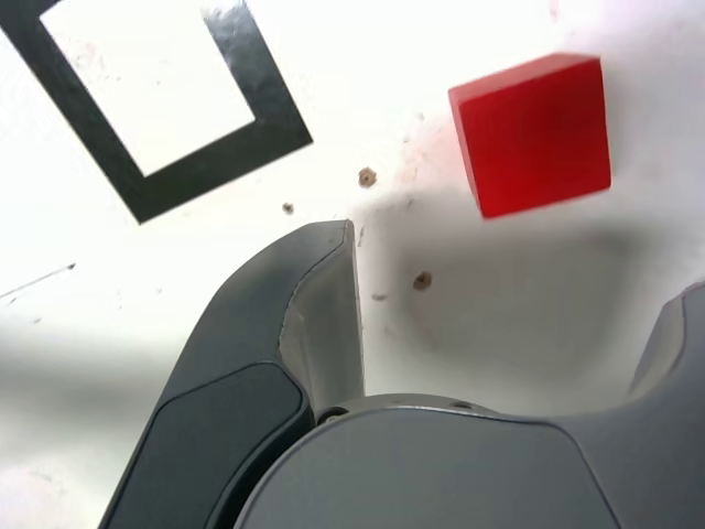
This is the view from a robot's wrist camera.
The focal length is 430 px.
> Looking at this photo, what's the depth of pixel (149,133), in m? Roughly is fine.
That's 0.19 m.
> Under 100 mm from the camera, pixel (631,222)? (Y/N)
N
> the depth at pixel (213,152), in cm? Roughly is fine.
Its depth is about 19 cm.
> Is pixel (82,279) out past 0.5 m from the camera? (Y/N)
N
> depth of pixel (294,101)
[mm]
It's roughly 173 mm from the lens.
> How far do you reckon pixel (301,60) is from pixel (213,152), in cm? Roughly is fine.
approx 6 cm
